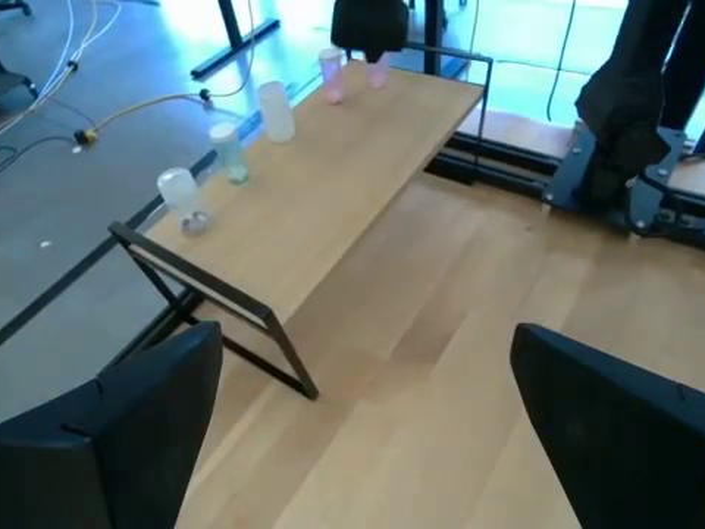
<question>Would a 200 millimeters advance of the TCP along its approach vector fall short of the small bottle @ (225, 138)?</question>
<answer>yes</answer>
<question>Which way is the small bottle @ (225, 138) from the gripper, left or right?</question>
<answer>left</answer>
